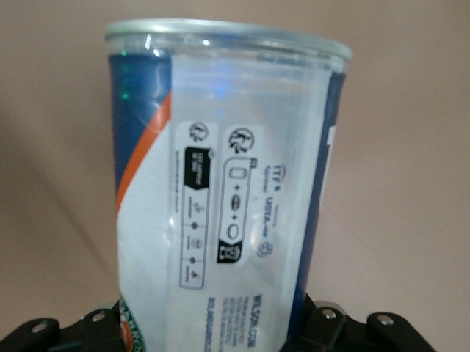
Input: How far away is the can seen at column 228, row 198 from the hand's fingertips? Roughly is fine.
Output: Looks like 4in.
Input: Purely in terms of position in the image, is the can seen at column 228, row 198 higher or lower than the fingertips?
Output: The can seen at column 228, row 198 is higher in the image.
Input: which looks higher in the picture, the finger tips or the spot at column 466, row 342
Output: In the picture, the finger tips appear higher than the spot at column 466, row 342.
